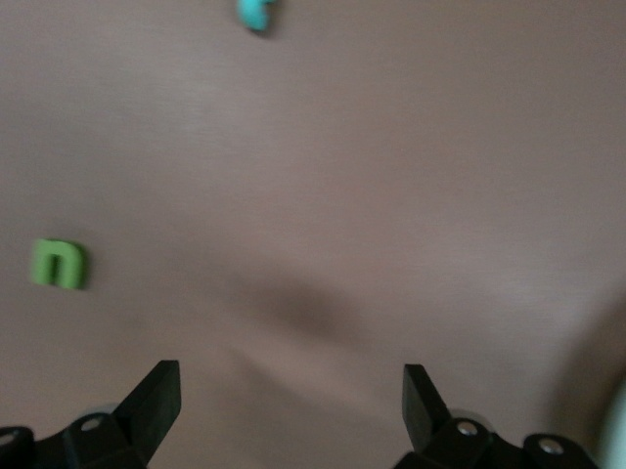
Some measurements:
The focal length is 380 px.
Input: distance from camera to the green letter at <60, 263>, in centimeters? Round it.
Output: I'd say 20 cm.
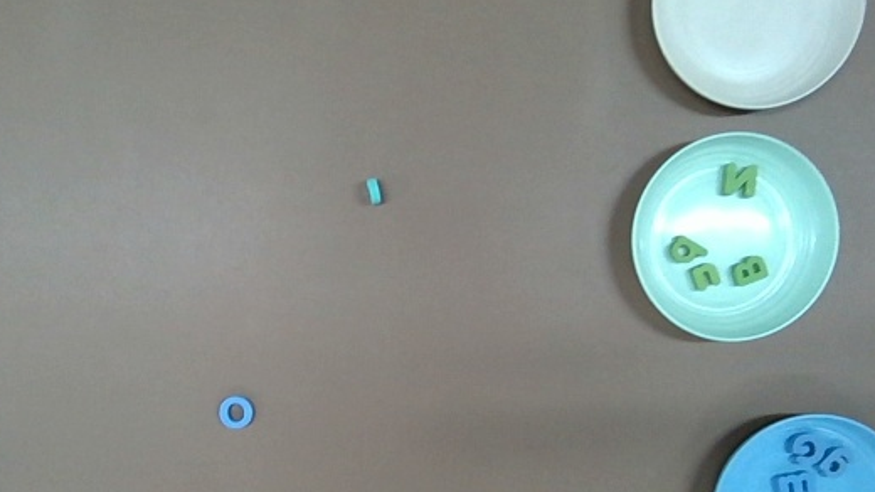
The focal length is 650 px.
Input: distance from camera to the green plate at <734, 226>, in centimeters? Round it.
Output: I'd say 63 cm.
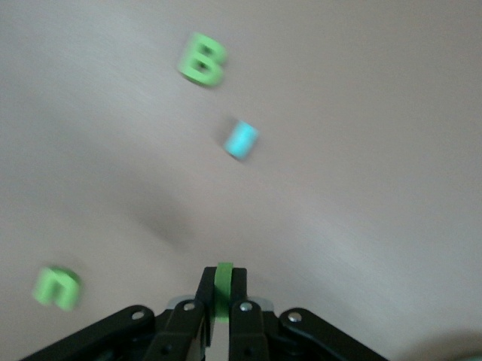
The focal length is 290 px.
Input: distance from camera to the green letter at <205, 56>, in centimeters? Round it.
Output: I'd say 20 cm.
